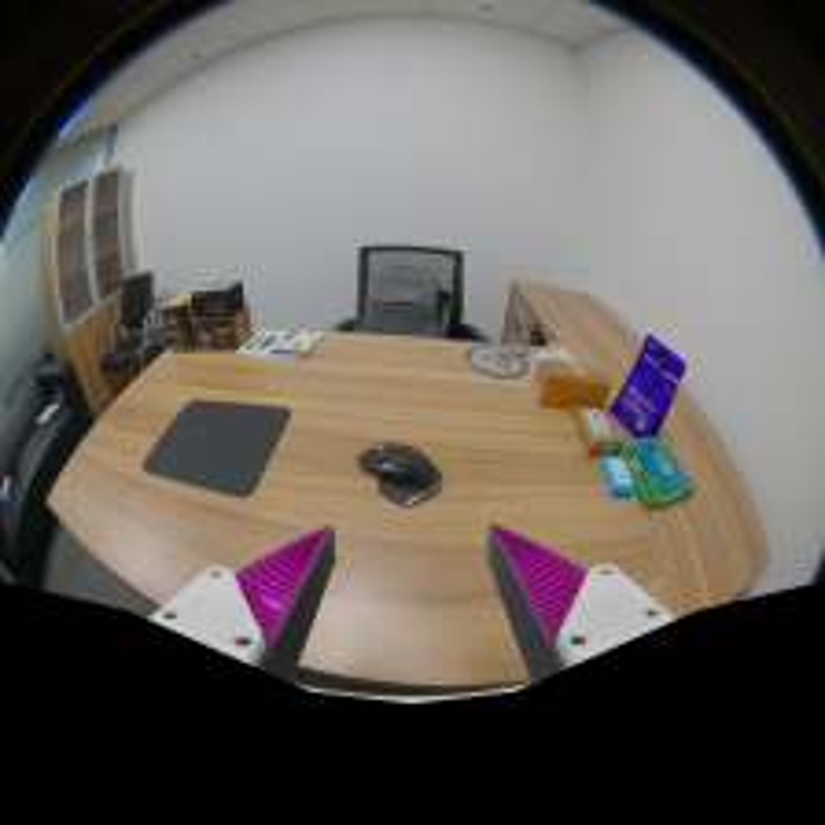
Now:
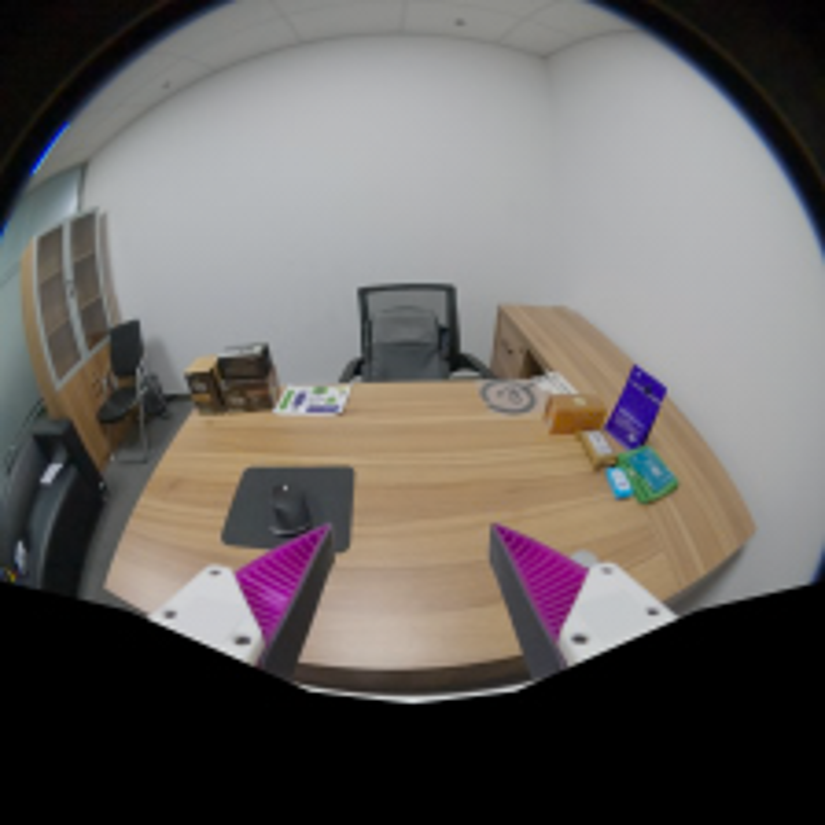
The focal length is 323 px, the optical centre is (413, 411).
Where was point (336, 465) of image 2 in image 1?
[275, 405]
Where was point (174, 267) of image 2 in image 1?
[193, 223]
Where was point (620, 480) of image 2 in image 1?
[619, 472]
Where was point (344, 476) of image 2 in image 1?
[278, 417]
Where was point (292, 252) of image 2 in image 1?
[307, 214]
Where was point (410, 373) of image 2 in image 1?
[403, 336]
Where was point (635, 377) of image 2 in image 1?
[648, 349]
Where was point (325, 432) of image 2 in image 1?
[279, 374]
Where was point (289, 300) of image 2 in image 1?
[300, 262]
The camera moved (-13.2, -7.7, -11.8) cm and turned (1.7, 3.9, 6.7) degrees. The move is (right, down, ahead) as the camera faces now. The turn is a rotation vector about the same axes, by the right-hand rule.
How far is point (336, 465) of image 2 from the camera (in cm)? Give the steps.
In image 1: (275, 405)
Lens distortion: too large to triangulate
Estimated depth ≈ 66.6 cm
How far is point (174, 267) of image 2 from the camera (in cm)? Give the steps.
In image 1: (193, 223)
Lens distortion: too large to triangulate
Estimated depth ≈ 157.4 cm
